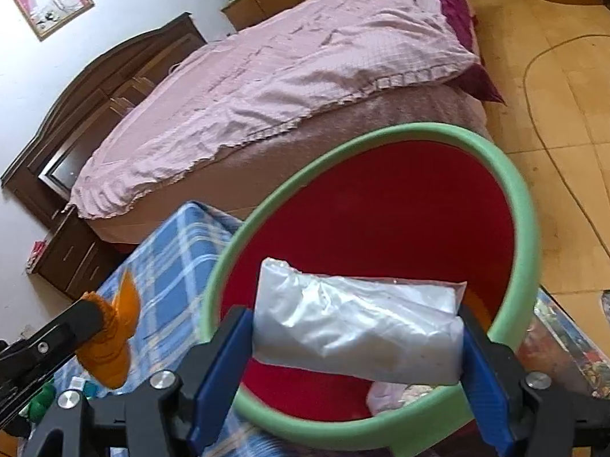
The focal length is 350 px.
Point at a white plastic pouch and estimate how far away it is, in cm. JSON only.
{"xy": [377, 330], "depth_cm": 10.1}
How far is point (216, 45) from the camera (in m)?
2.317
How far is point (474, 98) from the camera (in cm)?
66.9
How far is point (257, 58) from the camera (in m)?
1.308
